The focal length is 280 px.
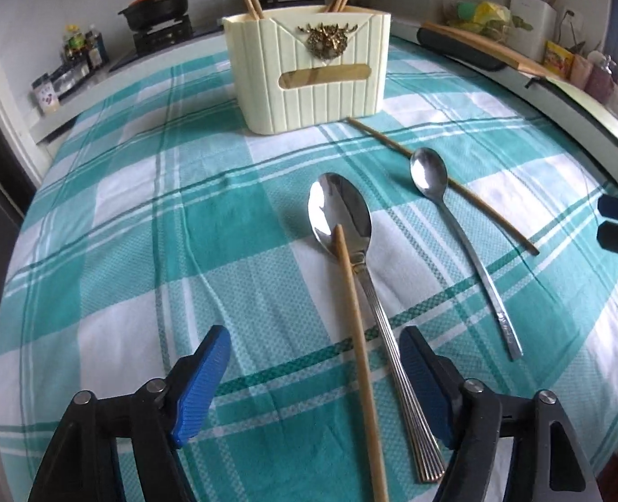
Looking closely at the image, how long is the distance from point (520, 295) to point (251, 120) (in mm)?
293

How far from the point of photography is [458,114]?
30.1cm

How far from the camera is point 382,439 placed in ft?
0.369

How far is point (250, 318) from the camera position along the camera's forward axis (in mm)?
158

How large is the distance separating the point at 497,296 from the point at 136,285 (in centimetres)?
25.3

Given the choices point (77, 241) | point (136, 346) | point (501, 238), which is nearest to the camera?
point (136, 346)

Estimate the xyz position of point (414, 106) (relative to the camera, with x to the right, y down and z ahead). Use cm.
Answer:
(13.6, -18.9, 30.8)

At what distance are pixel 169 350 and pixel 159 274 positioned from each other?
2.28 inches

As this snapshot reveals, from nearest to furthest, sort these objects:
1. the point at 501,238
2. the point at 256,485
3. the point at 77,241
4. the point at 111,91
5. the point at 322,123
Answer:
the point at 256,485 < the point at 501,238 < the point at 77,241 < the point at 322,123 < the point at 111,91

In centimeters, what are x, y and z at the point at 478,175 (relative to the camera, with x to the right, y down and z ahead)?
(16.5, -7.5, 22.7)

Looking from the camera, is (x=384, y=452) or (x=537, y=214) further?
(x=537, y=214)

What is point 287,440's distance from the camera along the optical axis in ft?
0.378

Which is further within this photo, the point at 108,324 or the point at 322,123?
the point at 322,123

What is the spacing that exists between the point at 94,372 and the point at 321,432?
15.4 centimetres

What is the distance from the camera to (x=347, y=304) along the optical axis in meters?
0.156

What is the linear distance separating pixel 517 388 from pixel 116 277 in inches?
11.40

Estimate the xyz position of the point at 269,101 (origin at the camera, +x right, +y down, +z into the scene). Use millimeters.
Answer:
(-39, -144, 239)

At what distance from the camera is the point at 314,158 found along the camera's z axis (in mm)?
240

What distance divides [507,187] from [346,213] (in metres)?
0.179

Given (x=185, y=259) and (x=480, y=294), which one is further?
(x=185, y=259)

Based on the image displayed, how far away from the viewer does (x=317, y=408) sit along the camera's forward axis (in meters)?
0.125

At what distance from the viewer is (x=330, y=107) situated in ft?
0.869

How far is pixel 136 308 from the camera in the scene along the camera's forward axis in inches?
6.38
